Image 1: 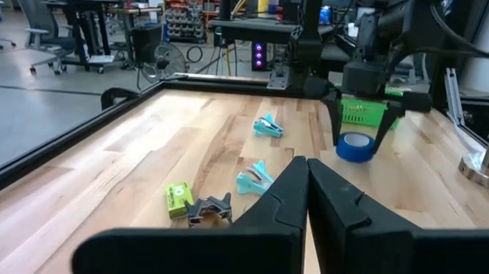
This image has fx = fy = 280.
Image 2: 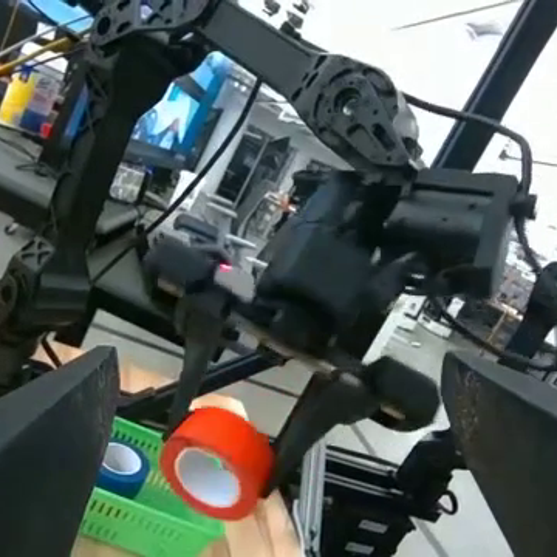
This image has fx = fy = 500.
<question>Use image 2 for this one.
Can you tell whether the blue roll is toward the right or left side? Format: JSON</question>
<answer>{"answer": "left"}</answer>
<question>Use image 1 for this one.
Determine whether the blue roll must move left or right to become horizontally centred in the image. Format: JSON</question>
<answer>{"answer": "left"}</answer>
